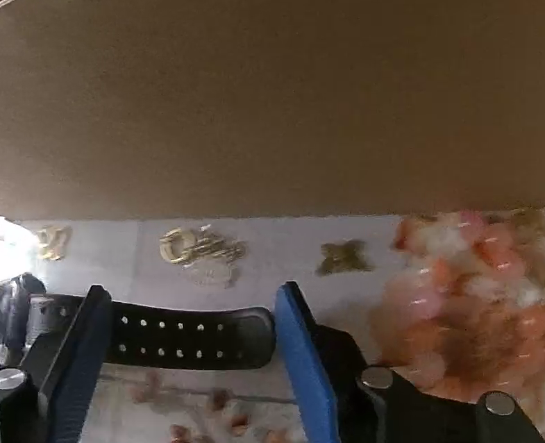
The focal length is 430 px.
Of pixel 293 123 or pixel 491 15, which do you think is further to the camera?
pixel 293 123

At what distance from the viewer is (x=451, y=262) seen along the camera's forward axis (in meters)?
0.14

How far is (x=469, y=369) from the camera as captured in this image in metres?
0.12

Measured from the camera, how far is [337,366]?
0.09 m

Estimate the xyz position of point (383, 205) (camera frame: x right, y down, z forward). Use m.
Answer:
(0.039, -0.005, 0.146)

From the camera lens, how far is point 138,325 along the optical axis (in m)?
0.14

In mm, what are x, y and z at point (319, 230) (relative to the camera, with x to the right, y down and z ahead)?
(17, 3, 157)

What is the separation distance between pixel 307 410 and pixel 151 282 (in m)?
0.10

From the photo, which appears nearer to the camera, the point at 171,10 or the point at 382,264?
the point at 171,10

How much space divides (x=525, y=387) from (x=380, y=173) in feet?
0.28

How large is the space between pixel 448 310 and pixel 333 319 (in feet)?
0.13

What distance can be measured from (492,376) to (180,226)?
0.13 metres

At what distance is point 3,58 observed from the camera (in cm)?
8.4

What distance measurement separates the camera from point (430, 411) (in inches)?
2.83

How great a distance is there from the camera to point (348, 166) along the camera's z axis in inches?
4.84

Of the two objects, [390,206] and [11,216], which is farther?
[11,216]

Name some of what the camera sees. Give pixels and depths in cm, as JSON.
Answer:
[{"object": "large open cardboard box", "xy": [321, 71], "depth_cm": 8.4}]

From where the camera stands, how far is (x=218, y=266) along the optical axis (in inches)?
6.46
